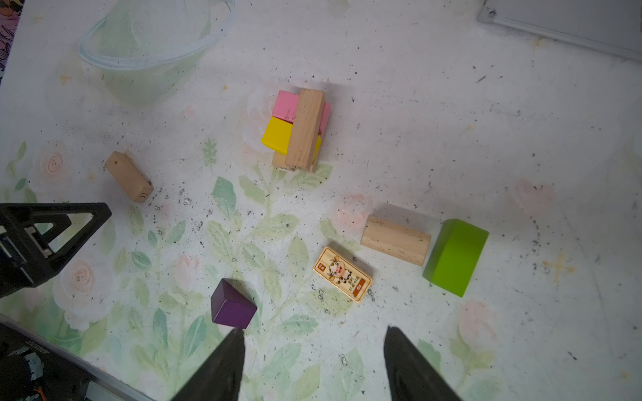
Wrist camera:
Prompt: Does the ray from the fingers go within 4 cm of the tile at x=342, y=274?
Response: no

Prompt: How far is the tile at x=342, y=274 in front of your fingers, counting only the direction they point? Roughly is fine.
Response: ~5 in

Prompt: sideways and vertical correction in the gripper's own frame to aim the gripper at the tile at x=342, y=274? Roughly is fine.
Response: right by 1 in, down by 3 in

